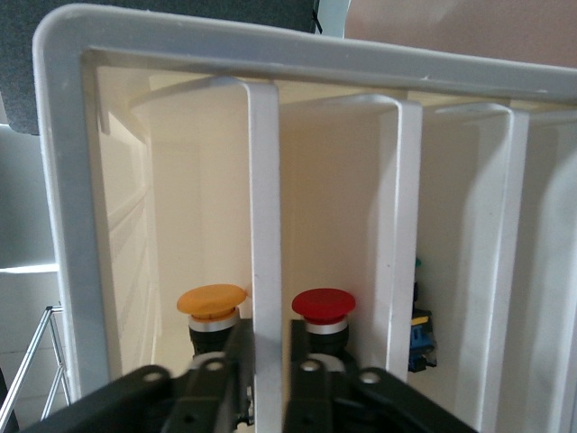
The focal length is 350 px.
Imagine looking back at the camera from the far side of the scene. Would the orange-yellow button located at column 211, row 302 be on your right or left compared to the red button located at column 321, row 306?
Options: left | right
right
Taking x as the pixel column, increasing rightward, which object would argmax over x return: the orange-yellow button located at column 211, row 302 or the red button located at column 321, row 306?
Options: the orange-yellow button | the red button
the red button
